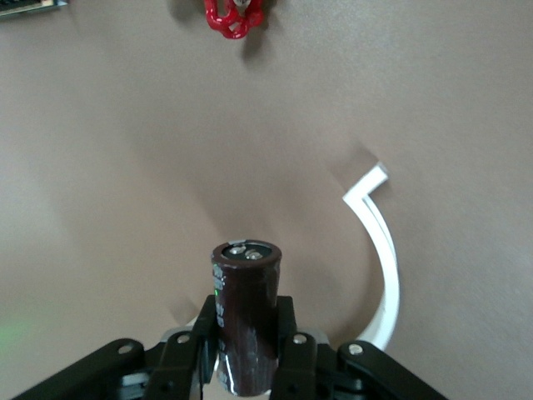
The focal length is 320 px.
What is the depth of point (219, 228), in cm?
23.4
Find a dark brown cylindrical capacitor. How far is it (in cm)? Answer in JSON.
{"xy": [245, 264], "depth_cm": 12.7}
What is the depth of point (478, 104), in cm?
17.0
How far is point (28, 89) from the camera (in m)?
0.266
